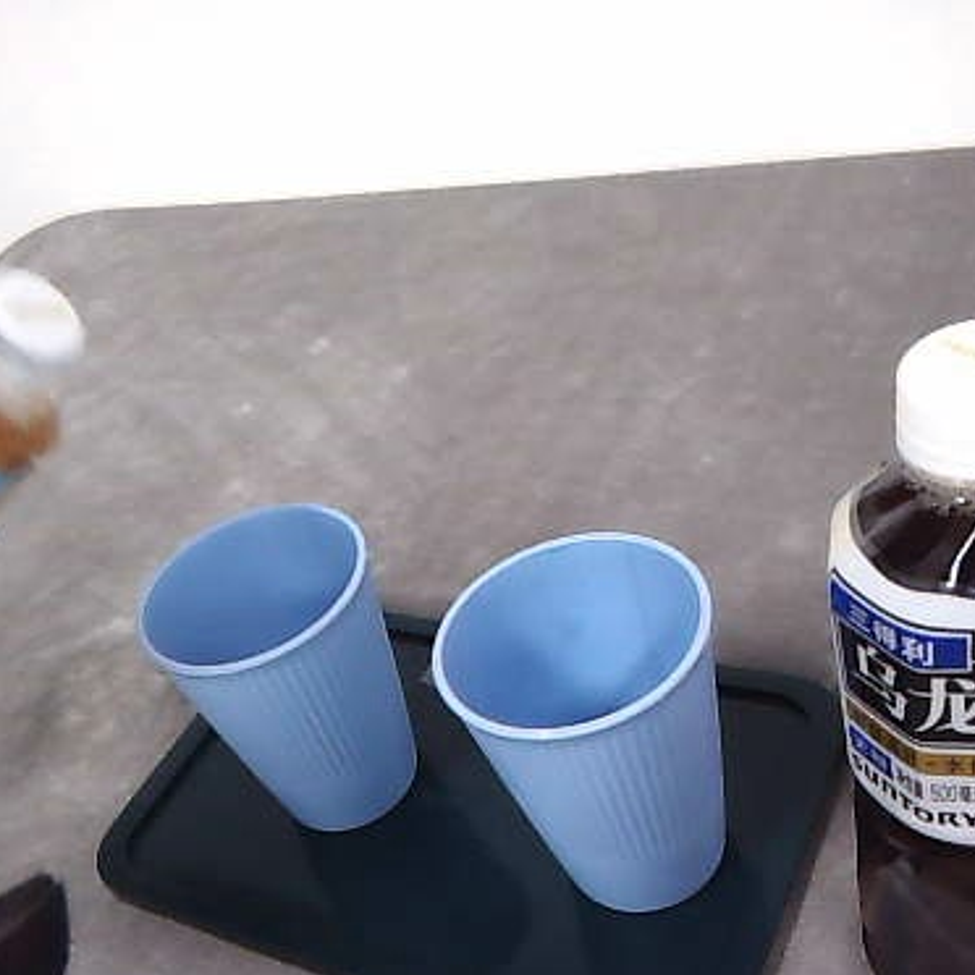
L/R of the tray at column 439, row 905 w.r.t. gripper ... Left.
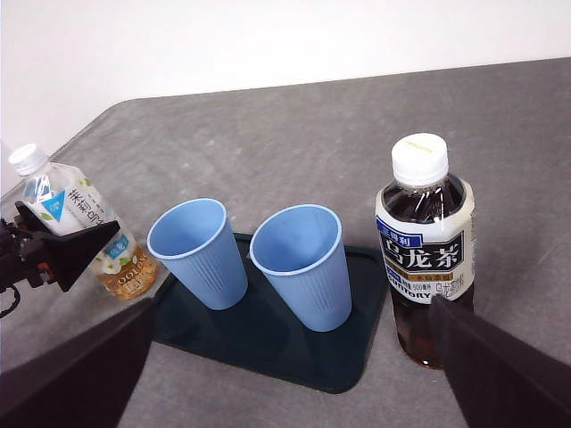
L/R of the tray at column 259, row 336 w.r.t. gripper ... Left.
